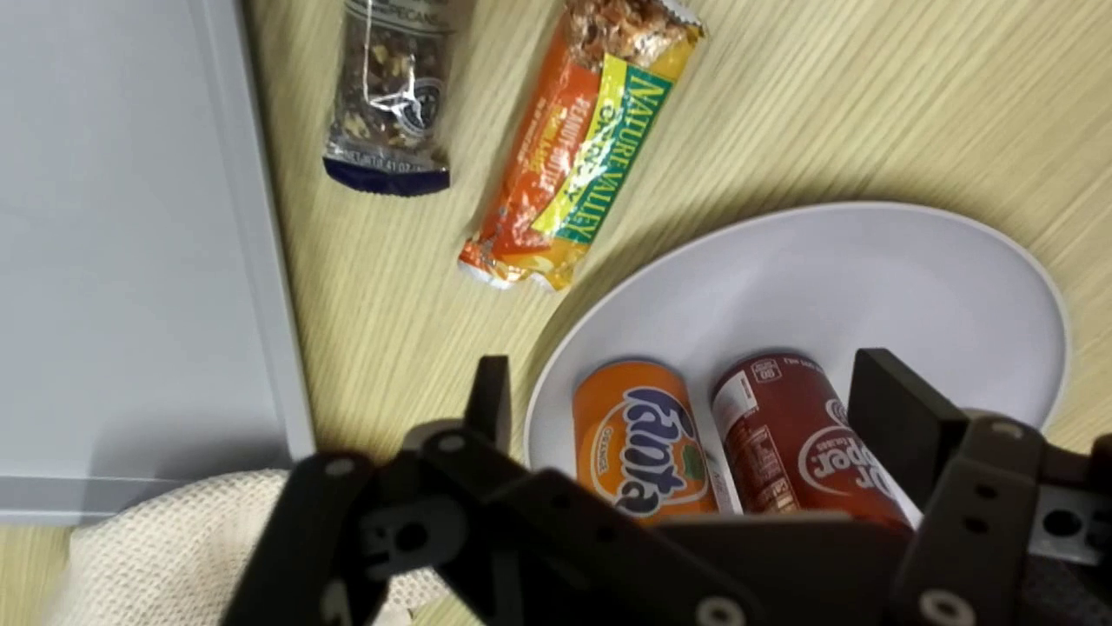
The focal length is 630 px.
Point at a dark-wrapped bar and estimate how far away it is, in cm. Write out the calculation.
Location: (396, 96)
Endpoints: (335, 97), (444, 99)
Apparent size = sqrt((444 - 335)^2 + (99 - 97)^2) = 109 px
True size: about 3.6 cm
Depth = focal length * true size / apparent size = 630 * 3.6 / 109 = 20.8 cm
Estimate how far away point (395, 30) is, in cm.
19.5
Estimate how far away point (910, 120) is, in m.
0.24
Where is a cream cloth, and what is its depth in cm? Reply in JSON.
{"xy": [174, 557], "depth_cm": 29.4}
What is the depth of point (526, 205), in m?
0.23
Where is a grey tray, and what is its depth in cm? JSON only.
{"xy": [130, 218], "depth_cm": 24.7}
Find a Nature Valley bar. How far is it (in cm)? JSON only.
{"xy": [583, 156], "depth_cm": 21.7}
